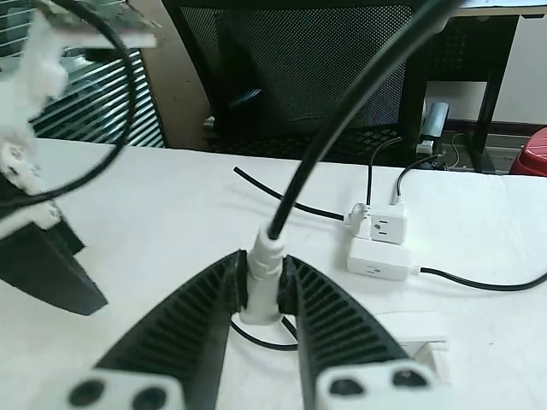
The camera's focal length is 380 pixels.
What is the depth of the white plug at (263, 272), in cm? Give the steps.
Real span: about 1.1 cm
Edge pixels: (247, 272), (281, 274)
Span in pixels = sqrt((281 - 247)^2 + (274 - 272)^2) = 34 px
Depth = focal length * real span / span in pixels = 380 * 1.1 / 34 = 12.3 cm
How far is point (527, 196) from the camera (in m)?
0.40
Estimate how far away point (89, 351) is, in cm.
27.3
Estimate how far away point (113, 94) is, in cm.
108.2
